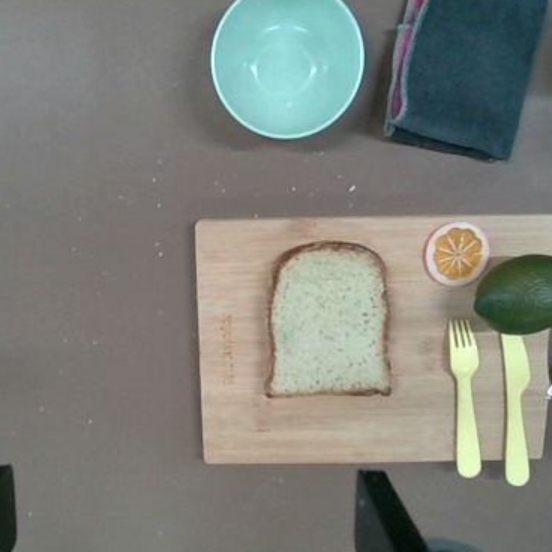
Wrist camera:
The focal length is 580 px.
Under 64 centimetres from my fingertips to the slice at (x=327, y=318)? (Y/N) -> Y
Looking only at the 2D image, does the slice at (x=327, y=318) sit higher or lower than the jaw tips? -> higher
